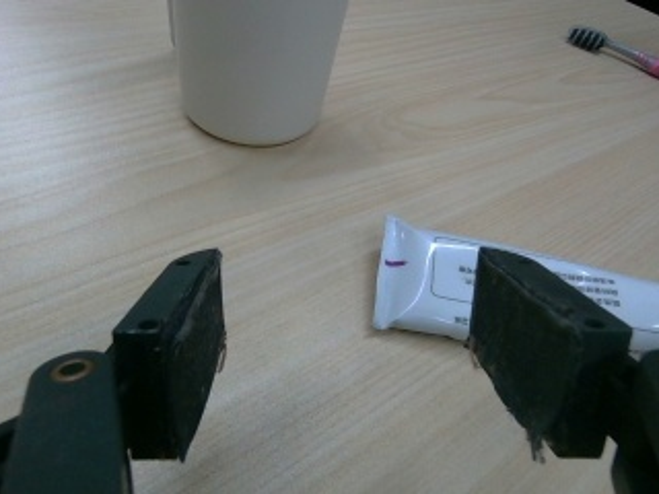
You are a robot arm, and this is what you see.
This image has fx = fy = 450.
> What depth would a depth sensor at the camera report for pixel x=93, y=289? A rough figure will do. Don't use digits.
One hundred forty-one millimetres.
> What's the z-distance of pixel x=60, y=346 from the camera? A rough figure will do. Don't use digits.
One hundred twenty-six millimetres.
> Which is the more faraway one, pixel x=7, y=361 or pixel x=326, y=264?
Pixel x=326, y=264.
